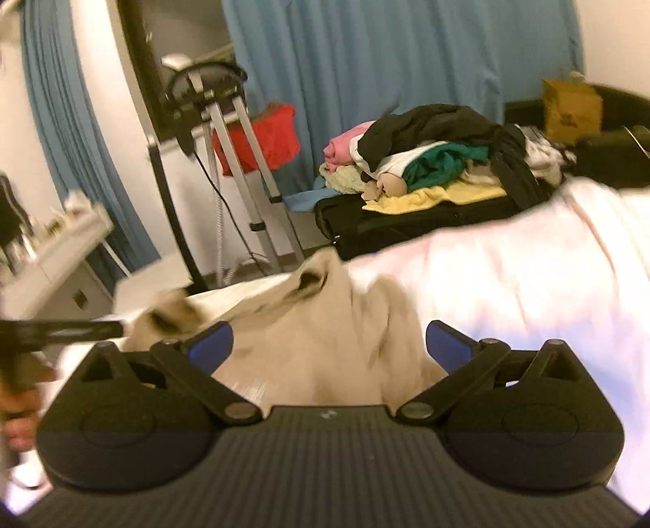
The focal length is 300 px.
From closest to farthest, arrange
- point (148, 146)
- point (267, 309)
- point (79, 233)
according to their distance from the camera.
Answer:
point (267, 309) → point (148, 146) → point (79, 233)

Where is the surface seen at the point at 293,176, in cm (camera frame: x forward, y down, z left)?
(128.5, -33.6, 15.9)

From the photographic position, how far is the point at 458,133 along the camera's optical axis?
0.837m

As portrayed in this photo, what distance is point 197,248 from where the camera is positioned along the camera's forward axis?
1661 millimetres

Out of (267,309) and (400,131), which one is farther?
(400,131)

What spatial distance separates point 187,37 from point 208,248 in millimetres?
1235

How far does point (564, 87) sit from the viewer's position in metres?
0.843

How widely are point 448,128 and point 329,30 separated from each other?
67.9 cm

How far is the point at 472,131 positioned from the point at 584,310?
2.517 feet

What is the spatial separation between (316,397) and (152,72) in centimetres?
181.6

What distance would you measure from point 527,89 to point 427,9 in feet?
1.955

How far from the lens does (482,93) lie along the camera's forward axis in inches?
41.48

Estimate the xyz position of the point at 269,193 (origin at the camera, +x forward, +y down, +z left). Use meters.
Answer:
(1.071, -0.219, 0.221)

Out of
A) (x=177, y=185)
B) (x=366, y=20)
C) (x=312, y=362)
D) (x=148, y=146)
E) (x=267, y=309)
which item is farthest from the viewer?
(x=177, y=185)

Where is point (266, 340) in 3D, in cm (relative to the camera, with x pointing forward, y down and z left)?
(30.3, 9.2, 6.7)

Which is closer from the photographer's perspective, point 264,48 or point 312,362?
point 312,362

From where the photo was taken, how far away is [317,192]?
43.76 inches

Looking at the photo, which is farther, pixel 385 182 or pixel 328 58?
pixel 328 58

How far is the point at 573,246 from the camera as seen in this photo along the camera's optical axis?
0.301m

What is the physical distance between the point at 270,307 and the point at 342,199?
0.757m

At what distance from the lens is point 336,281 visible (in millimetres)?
333

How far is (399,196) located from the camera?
3.033ft

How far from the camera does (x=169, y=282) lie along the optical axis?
1091 millimetres
